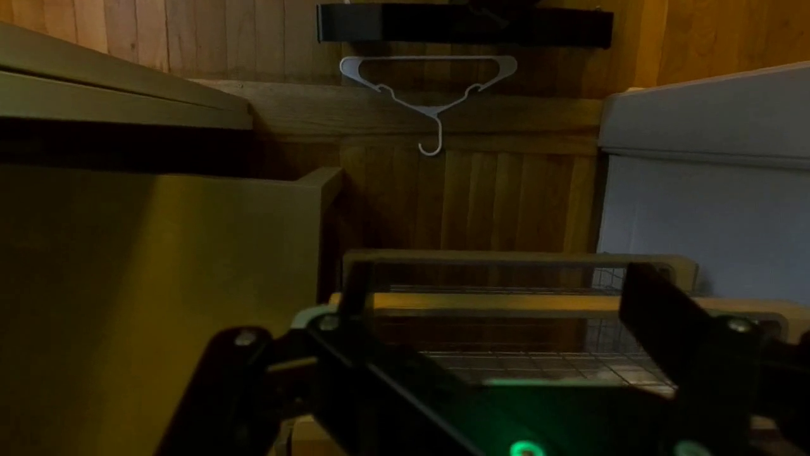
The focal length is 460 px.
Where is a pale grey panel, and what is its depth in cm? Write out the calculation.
Location: (703, 215)
Opposite edges: (703, 290), (713, 165)
Span in the image = √((713 - 703)² + (290 - 165)²) = 125 px
Real span ≈ 20.7 cm
Distance from the camera = focal length × real span / span in the image = 460 × 20.7 / 125 = 76.2 cm
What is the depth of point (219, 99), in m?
0.77
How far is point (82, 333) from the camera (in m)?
0.72
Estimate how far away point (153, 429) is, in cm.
75.3
